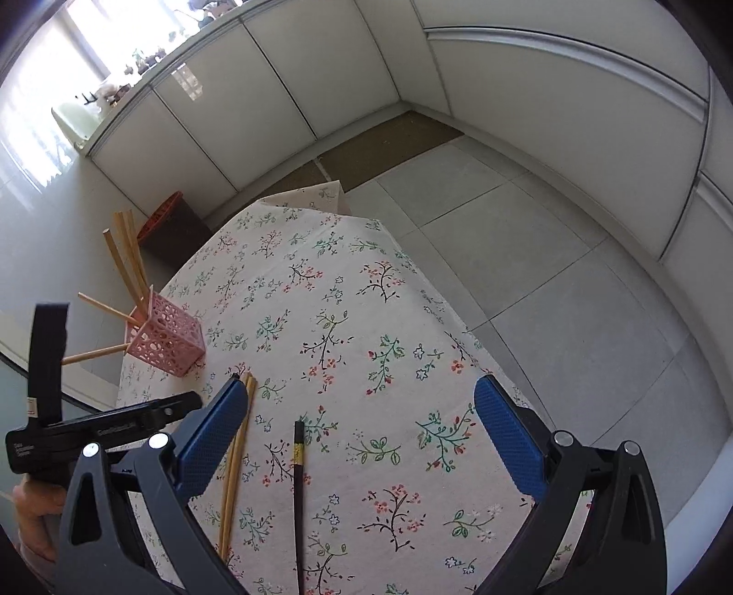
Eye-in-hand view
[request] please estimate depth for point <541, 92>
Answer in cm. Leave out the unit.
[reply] 34.6
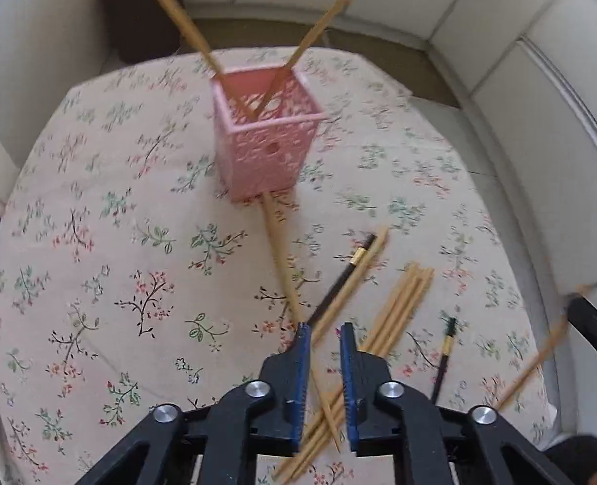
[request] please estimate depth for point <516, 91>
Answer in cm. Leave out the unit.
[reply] 63.0
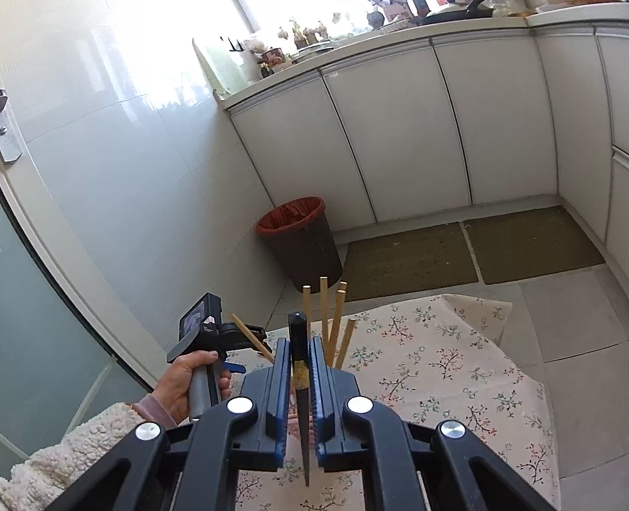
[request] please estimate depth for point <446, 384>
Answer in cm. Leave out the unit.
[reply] 37.1
